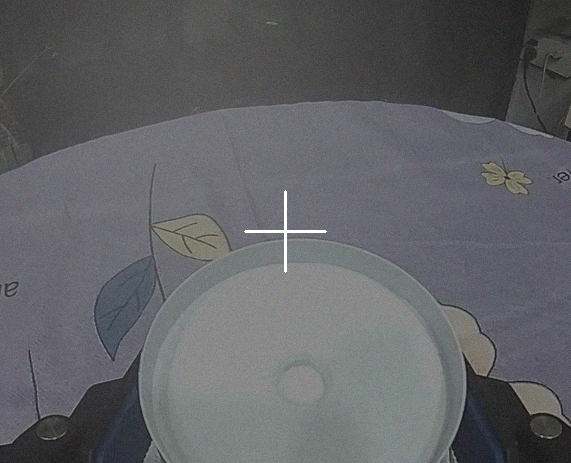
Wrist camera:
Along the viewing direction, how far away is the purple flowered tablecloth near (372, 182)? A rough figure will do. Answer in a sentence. That's 27 centimetres.
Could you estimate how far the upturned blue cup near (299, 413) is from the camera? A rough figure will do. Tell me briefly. Somewhere near 8 centimetres.
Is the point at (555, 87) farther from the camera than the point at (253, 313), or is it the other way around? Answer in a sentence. The point at (555, 87) is further.
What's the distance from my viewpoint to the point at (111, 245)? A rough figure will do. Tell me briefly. 22 centimetres or so.
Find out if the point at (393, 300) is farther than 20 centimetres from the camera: No.
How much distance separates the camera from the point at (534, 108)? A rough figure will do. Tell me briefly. Close to 111 centimetres.
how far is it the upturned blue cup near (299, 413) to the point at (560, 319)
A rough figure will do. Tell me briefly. About 17 centimetres, straight-line.
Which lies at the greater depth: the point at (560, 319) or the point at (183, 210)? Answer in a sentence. The point at (183, 210) is further.
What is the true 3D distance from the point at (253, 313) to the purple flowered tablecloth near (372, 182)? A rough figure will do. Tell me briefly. Just about 20 centimetres.
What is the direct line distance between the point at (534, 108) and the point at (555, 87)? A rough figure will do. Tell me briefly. roughly 10 centimetres
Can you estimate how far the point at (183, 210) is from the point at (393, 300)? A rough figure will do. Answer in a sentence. I get 18 centimetres.
